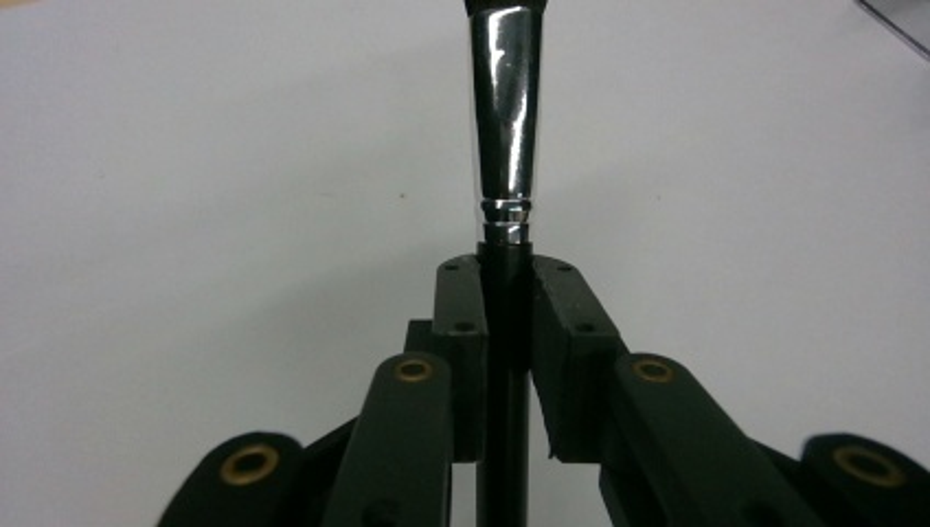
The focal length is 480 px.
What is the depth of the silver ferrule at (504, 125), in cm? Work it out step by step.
True span ~ 1.0 cm
Opposite edges: (474, 125), (534, 125)
Apparent span = 534 - 474 = 60 px
Depth = focal length * true span / apparent span = 480 * 1.0 / 60 = 8.0 cm
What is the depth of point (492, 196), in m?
0.085
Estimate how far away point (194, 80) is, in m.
0.199
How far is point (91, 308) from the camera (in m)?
0.155
